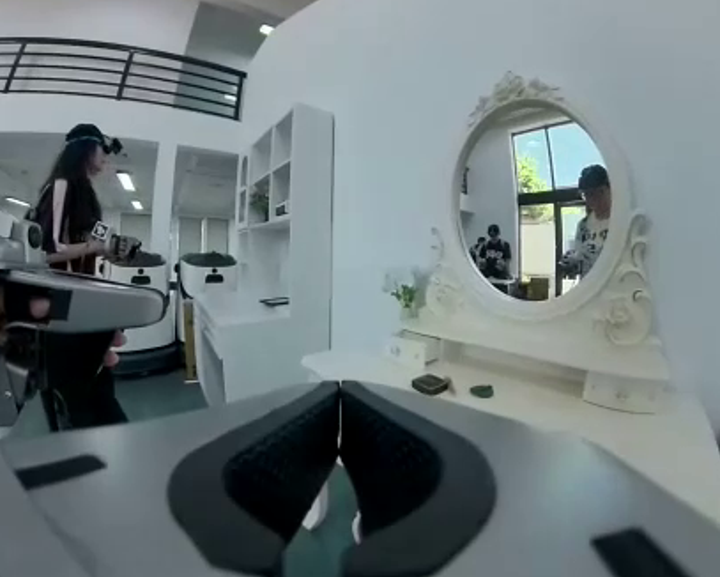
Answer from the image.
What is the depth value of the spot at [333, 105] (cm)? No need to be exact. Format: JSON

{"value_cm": 132}

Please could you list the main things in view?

In view are a gripper, a white dressing table, an oval mirror, a small plant with flowers, small dark objects on the tabletop, a white shelving unit with a desk, a black railing, and a person wearing a cap.

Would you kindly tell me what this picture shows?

A gripper with dark jaws is in front of a white dressing table whose mirror reflects people and a window, while a person in dark clothes and a cap stands to the left near white shelving.

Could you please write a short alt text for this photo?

A gripper's view of a white vanity with an ornate oval mirror in a bright indoor space.

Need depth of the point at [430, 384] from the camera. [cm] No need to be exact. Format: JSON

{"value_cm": 61}

